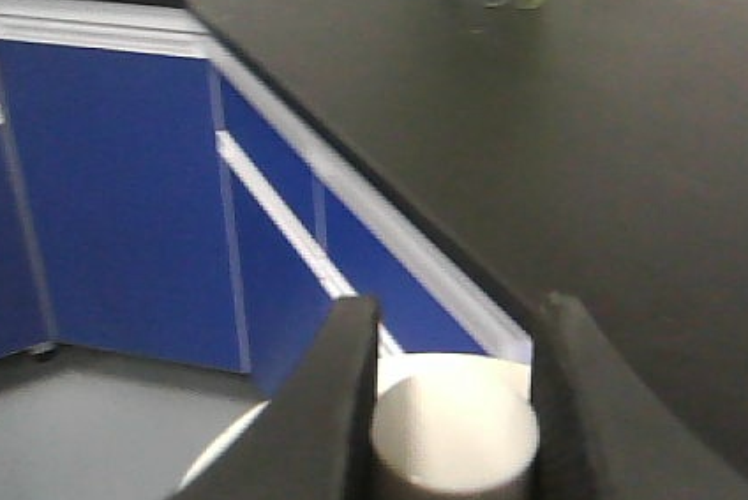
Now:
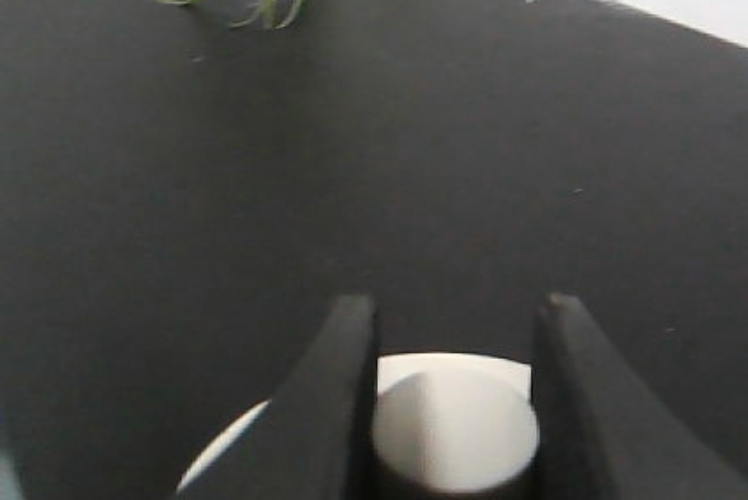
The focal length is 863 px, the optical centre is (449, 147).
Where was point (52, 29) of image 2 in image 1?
[335, 5]
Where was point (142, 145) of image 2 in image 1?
[474, 94]
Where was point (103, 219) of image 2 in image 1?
[478, 147]
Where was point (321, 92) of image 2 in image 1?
[602, 58]
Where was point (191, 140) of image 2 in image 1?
[512, 92]
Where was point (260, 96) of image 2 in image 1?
[550, 60]
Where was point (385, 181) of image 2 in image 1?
[698, 126]
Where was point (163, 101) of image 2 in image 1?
[468, 62]
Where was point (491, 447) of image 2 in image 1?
moved
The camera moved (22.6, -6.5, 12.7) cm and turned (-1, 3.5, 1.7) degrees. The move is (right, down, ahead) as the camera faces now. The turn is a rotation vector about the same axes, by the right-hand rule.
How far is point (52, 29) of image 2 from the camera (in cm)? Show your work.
Match in image 1: (335, 5)
Lens distortion: small
With the camera's turn undone = (335, 5) rotated by (1, -3.5, -1.7) degrees = (276, -8)
Shift in x = 276 - 52 = 224 px
Pixels from centre = 276 - 449 = -173 px
Depth = (focal length · move right - pixels from centre · move ahead) / shift = (863 · 22.6 - (-173) · 12.7) / 224 = (19503.8 - (-2197.1)) / 224 = 21700.9 / 224 = 96.9 cm
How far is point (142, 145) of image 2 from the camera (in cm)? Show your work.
Match in image 1: (474, 94)
Lens distortion: small
With the camera's turn undone = (474, 94) rotated by (1, -3.5, -1.7) degrees = (419, 79)
Shift in x = 419 - 142 = 277 px
Pixels from centre = 419 - 449 = -30 px
Depth = (focal length · move right - pixels from centre · move ahead) / shift = (863 · 22.6 - (-30) · 12.7) / 277 = (19503.8 - (-381)) / 277 = 19884.8 / 277 = 71.8 cm
